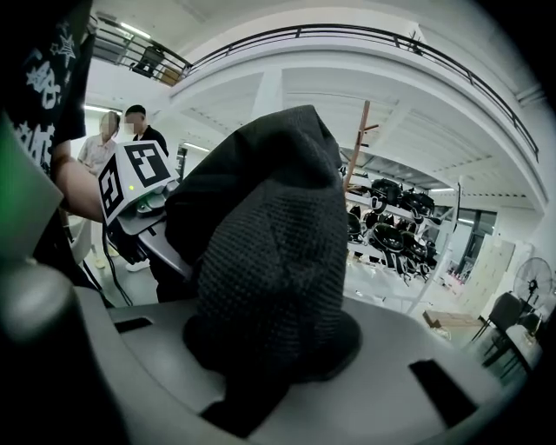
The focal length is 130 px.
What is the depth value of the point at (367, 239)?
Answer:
Estimated at 1232 millimetres.
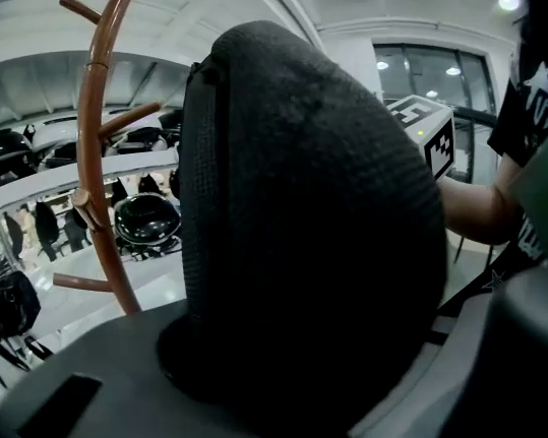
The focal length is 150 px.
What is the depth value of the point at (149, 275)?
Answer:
Estimated at 490 millimetres.
